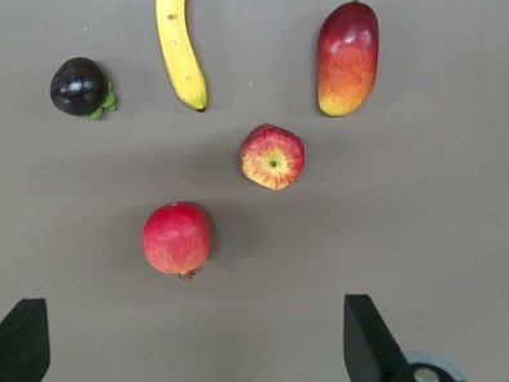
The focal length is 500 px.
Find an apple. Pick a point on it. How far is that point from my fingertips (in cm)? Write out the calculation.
Where the fingertips would meet: at (199, 307), depth ≈ 16.4 cm
Apple: at (272, 158), depth ≈ 52.4 cm
Forward = object depth - fingertip depth = 52.4 - 16.4 = 36.0 cm
Right of the fingertips ≈ 5.4 cm
Down from the fingertips ≈ -2.0 cm
Total distance = sqrt(forward^2 + right^2 + down^2) = sqrt(36.0^2 + 5.4^2 + (-2.0)^2) = 36.5 cm
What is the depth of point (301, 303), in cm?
61.9
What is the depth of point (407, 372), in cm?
10.9
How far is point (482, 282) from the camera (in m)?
0.613
